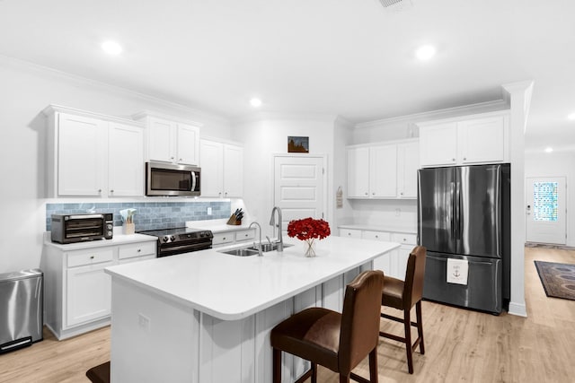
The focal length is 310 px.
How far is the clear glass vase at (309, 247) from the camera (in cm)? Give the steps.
Opposite edges: (309, 239), (310, 257)
Actual size ≈ 14.5 cm
Size in pixels = √((310 - 309)² + (257 - 239)²) = 18 px
Depth = focal length × actual size / size in pixels = 310 × 14.5 / 18 = 249.7 cm
